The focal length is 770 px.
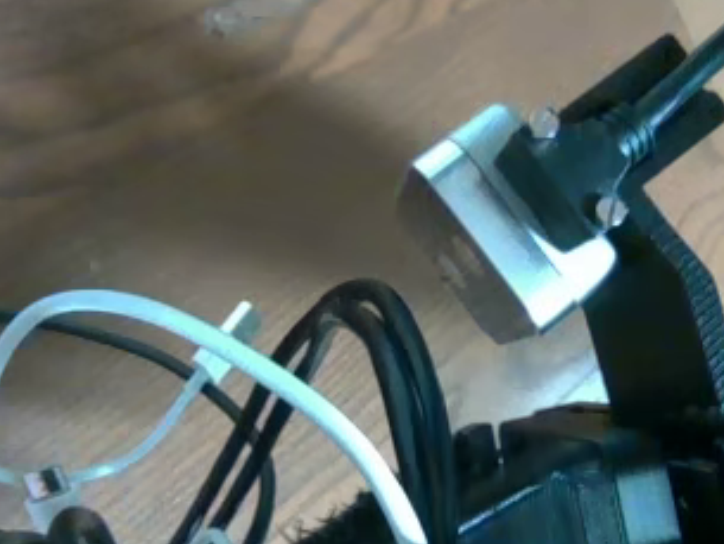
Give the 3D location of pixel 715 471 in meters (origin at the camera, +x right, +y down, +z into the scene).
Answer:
(0.056, 0.031, 0.115)

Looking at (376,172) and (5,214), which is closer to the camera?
(5,214)

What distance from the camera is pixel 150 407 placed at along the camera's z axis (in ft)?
1.024

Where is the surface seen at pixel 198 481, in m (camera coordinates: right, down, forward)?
(-0.065, 0.085, 0.314)

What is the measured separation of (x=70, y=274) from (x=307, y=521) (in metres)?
0.143

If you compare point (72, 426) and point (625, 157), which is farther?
point (72, 426)

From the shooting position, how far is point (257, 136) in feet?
1.266

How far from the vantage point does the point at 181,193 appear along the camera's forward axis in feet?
1.148

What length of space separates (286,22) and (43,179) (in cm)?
16.6

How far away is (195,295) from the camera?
1.111 ft

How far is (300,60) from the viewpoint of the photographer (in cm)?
41.8

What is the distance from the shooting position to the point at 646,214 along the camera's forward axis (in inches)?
5.51

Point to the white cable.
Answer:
[119, 305]

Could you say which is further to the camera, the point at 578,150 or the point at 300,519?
the point at 300,519

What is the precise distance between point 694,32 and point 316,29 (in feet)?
1.606

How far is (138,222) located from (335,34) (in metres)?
0.174

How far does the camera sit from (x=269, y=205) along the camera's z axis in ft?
1.239

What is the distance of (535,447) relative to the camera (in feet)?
0.403
